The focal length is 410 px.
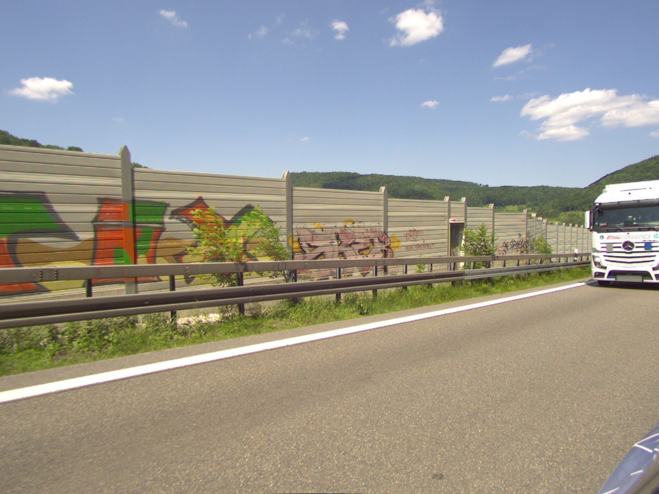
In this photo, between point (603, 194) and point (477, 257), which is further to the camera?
point (603, 194)

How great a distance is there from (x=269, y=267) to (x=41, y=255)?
3.99m

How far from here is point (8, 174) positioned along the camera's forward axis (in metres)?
6.66

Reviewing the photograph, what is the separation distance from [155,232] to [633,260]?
1604cm

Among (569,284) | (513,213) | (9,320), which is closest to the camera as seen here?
(9,320)

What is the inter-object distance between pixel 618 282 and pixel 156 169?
17368 mm

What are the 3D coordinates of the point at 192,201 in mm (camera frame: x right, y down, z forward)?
(-3010, -947, 8854)

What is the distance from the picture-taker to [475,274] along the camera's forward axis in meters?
13.4

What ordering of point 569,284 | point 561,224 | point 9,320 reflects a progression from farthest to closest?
point 561,224, point 569,284, point 9,320

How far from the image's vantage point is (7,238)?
22.1ft

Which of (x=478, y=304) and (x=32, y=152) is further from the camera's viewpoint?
(x=478, y=304)

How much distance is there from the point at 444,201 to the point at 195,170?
10183 mm

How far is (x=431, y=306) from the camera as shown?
1029 cm

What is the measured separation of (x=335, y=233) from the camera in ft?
38.9

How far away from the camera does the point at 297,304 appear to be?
8.75 meters

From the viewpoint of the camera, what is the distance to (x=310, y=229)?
11235 millimetres

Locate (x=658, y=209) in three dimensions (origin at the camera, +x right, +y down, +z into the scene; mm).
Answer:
(12085, -1328, 15352)

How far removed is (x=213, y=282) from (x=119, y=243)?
6.49 ft

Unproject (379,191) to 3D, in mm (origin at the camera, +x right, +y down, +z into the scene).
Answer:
(1594, -1721, 13195)

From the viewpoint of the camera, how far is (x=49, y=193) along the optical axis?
23.2ft

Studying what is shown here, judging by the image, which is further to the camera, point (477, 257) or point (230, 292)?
point (477, 257)

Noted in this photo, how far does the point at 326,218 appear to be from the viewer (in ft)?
38.2

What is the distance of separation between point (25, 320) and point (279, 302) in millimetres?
4214
